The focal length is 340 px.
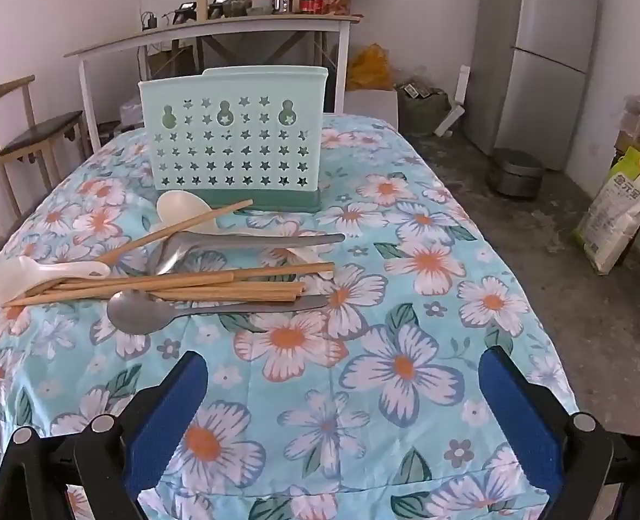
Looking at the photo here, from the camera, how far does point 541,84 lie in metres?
1.47

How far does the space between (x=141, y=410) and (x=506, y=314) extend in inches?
10.03

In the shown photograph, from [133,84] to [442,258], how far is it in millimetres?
2660

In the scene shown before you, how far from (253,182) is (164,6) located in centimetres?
257.7

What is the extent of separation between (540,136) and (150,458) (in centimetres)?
230.5

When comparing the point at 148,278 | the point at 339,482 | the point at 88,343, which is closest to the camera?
the point at 339,482

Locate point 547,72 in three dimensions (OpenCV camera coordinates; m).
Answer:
(1.328, -1.126, 1.414)

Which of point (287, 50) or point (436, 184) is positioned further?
point (287, 50)

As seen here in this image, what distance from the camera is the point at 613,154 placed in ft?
4.42

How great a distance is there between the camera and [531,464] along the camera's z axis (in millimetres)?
60

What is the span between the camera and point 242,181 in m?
0.34

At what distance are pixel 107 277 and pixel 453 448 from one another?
0.950 ft

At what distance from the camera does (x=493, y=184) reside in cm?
150.5

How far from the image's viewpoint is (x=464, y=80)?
1908mm

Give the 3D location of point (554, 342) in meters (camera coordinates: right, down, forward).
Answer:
(0.716, 0.254, 0.822)

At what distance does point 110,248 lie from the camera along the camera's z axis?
0.28 m

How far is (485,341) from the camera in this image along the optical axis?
0.21 metres

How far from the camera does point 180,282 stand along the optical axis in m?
0.24

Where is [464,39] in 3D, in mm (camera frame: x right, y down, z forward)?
(1004, -1581, 1846)

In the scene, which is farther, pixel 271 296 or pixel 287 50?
pixel 287 50

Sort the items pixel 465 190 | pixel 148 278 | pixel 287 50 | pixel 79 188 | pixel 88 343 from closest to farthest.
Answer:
1. pixel 88 343
2. pixel 148 278
3. pixel 79 188
4. pixel 465 190
5. pixel 287 50

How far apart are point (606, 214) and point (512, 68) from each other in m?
1.02

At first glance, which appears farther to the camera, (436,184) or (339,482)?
(436,184)
